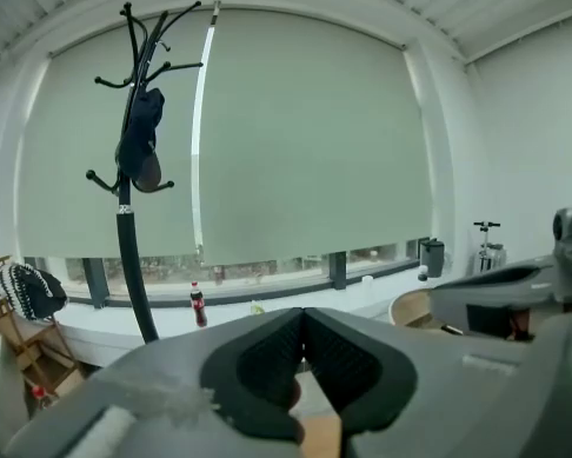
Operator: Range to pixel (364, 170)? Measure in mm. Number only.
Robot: 1044
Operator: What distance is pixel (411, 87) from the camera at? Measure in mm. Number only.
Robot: 1081
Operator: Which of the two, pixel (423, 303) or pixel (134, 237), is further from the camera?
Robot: pixel (423, 303)
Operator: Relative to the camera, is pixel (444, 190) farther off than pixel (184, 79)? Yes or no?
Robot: yes
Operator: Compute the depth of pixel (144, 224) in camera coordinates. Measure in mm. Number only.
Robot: 832
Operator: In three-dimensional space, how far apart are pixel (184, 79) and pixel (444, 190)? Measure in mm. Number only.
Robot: 2011
